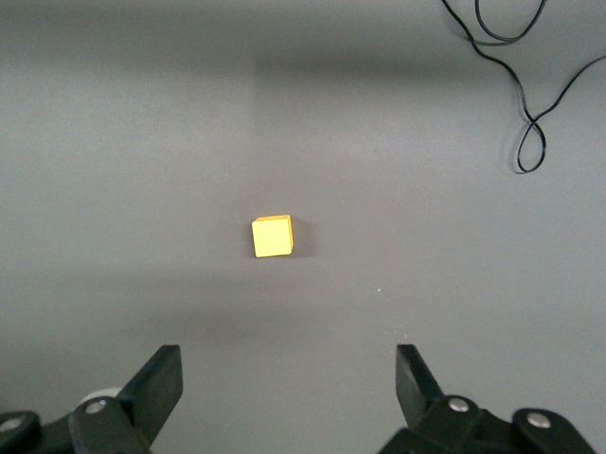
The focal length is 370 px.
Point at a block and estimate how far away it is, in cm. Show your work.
Location: (272, 231)
Opposite edges: (270, 217), (275, 255)
Apparent size = √((275 - 270)² + (255 - 217)²) = 38 px
Actual size ≈ 5.4 cm
Depth = focal length · actual size / apparent size = 370 · 5.4 / 38 = 52.6 cm
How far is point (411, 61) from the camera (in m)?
0.519
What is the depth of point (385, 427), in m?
0.605
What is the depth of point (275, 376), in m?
0.595
